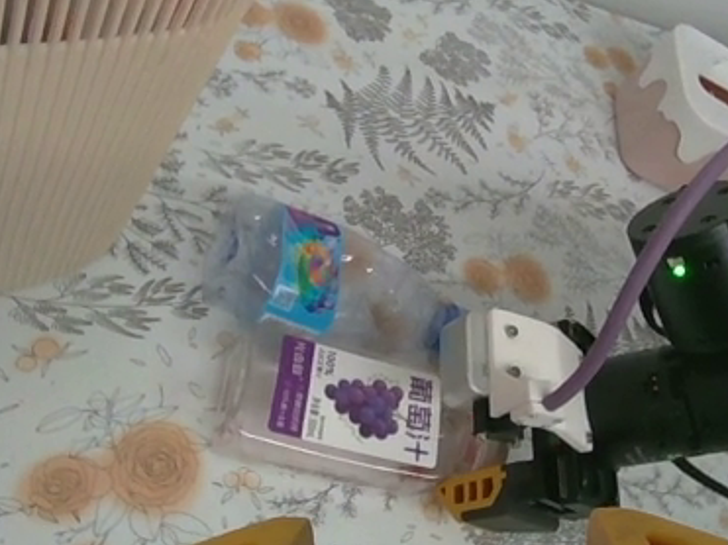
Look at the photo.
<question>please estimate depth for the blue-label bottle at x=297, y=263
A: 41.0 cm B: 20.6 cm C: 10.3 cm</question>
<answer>A</answer>
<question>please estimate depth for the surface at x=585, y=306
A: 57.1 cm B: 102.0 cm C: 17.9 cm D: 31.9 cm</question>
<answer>A</answer>
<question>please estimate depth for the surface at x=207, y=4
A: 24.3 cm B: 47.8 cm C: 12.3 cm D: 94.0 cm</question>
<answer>A</answer>
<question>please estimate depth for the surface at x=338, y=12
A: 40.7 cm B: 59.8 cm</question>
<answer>B</answer>
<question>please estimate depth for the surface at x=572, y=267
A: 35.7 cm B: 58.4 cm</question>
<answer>B</answer>
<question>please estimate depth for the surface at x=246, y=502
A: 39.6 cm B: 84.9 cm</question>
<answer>A</answer>
